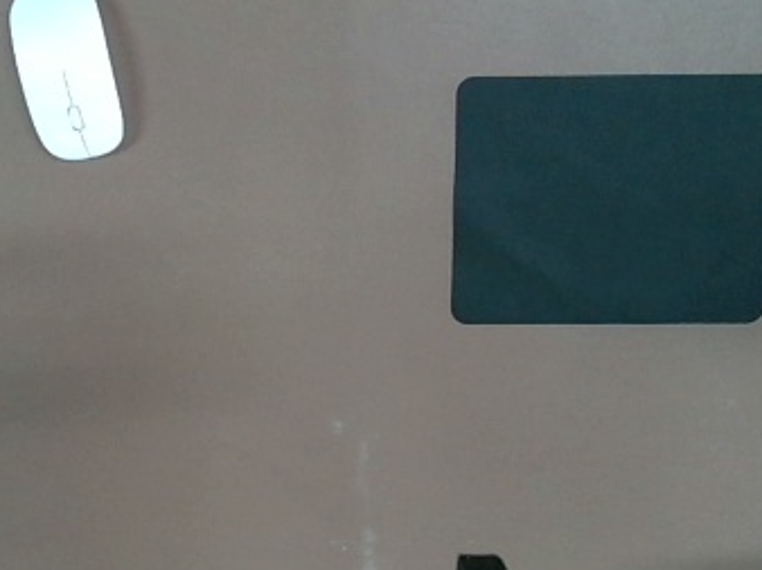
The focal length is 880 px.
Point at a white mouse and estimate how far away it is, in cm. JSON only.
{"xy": [57, 30], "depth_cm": 55.2}
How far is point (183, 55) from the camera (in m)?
0.558
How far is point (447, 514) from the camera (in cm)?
61.1
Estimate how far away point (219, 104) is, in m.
0.563
